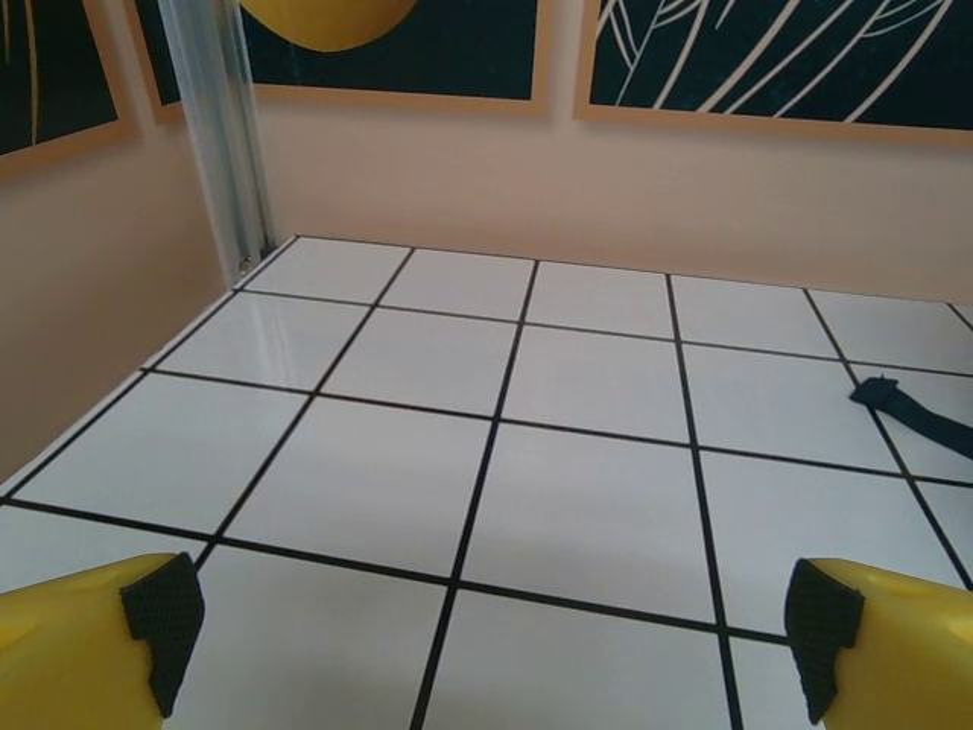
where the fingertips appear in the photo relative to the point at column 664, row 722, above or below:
Above.
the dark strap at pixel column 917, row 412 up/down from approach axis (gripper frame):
Down: 9.1 cm.
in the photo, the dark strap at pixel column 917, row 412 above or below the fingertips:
Above.
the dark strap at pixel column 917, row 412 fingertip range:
32.3 cm.
